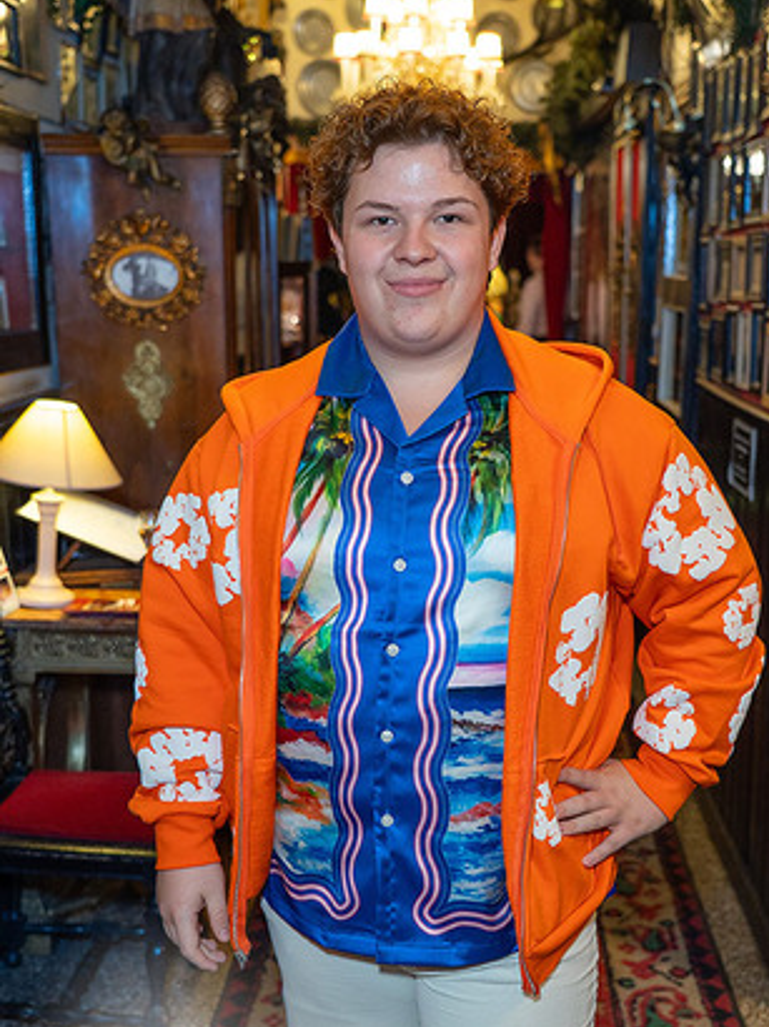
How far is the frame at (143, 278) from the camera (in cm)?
396.9
